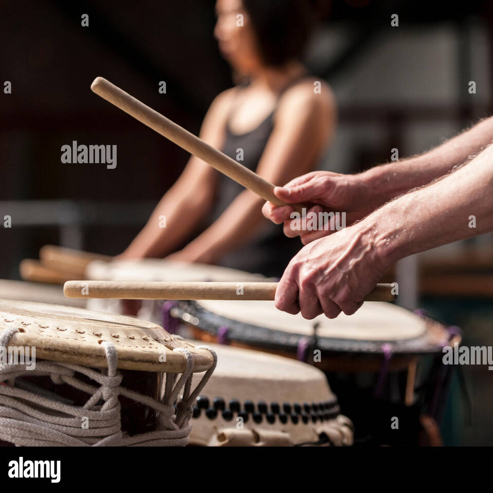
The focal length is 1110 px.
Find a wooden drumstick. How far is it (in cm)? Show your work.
Location: (193, 291)
Opposite edges: (64, 288), (394, 296)
Size in pixels = sqrt((394 - 64)^2 + (296 - 288)^2) = 330 px
True size ≈ 37.5 cm
Distance from the camera = focal length * true size / size in pixels = 1110 * 37.5 / 330 = 126.1 cm
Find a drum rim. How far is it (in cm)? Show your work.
Location: (295, 340)
Opposite edges: (170, 312), (438, 352)
Size in pixels = sqrt((438 - 170)^2 + (352 - 312)^2) = 271 px
True size ≈ 41.2 cm
Distance from the camera = focal length * true size / size in pixels = 1110 * 41.2 / 271 = 168.8 cm
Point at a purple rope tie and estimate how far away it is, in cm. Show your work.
Location: (383, 370)
Opposite edges: (377, 398), (389, 344)
Size in pixels = sqrt((389 - 377)^2 + (398 - 344)^2) = 55 px
True size ≈ 8.4 cm
Distance from the camera = focal length * true size / size in pixels = 1110 * 8.4 / 55 = 169.5 cm
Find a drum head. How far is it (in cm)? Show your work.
Location: (328, 330)
Opposite edges: (177, 314), (447, 336)
Size in pixels = sqrt((447 - 177)^2 + (336 - 314)^2) = 271 px
True size ≈ 42.3 cm
Distance from the camera = focal length * true size / size in pixels = 1110 * 42.3 / 271 = 173.3 cm
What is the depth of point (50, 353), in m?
1.170
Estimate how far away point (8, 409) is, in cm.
118.0
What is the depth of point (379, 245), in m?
1.220
